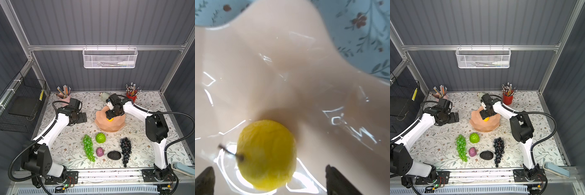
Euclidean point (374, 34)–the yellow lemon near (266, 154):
143 mm
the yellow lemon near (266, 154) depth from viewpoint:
103 mm
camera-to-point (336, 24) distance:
143 mm
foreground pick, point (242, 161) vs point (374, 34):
Point (242, 161)
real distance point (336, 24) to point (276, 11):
85 mm
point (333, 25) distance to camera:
143 mm
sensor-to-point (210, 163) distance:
141 mm
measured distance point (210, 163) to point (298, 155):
94 mm
